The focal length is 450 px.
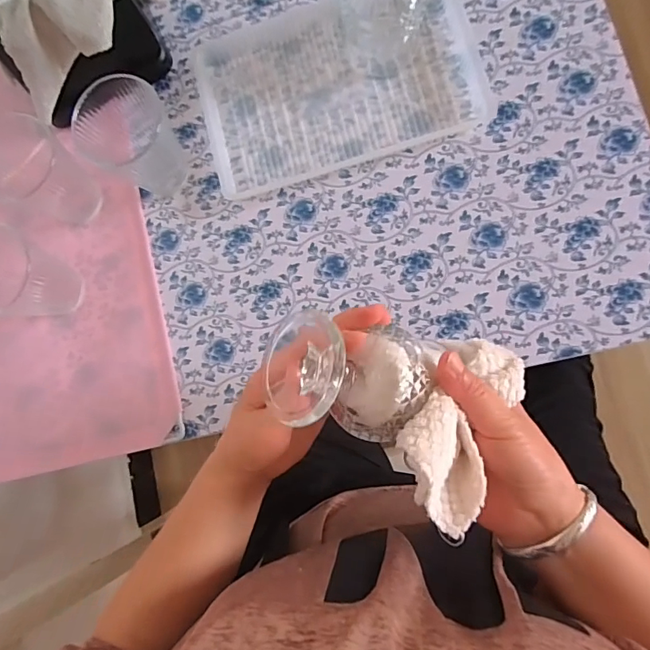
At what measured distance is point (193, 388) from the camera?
40.0 centimetres

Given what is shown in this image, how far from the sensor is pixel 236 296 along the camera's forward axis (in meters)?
0.410

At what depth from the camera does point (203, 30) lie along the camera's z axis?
45.5 centimetres

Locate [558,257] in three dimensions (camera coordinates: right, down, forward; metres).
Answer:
(0.192, -0.056, 0.389)

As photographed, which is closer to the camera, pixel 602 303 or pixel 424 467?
pixel 424 467

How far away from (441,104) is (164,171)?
0.264 metres

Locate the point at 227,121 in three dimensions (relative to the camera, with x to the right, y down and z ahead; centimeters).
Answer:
(-9.6, -19.7, 43.7)

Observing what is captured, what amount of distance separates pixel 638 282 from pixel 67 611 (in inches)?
23.06

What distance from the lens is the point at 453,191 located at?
405 mm

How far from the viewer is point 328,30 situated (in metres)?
0.437

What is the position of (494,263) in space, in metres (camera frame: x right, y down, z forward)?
(0.142, -0.051, 0.393)

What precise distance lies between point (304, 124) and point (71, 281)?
0.891 ft

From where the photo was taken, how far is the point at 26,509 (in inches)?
24.69

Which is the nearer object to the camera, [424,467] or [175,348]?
[424,467]

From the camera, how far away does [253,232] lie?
41.7 cm

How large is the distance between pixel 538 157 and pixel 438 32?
0.487 ft

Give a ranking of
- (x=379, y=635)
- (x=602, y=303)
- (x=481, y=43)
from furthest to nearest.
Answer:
(x=481, y=43) → (x=602, y=303) → (x=379, y=635)

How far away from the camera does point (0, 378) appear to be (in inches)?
16.12

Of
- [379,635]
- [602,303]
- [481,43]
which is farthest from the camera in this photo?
[481,43]

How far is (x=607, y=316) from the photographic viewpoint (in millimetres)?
380

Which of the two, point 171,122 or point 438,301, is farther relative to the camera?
point 171,122

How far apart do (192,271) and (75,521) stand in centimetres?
54.5

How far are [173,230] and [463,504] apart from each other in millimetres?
343
